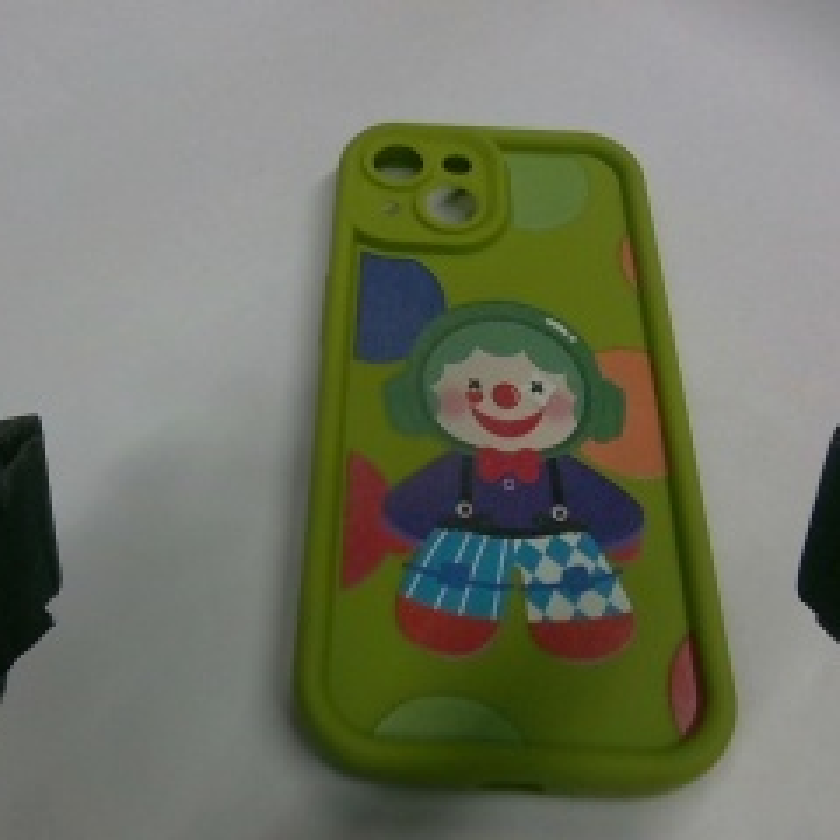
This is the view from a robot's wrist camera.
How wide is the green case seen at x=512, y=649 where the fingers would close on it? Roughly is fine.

Somewhere near 7 cm.

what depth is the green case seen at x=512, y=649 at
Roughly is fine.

Estimated at 13 cm.

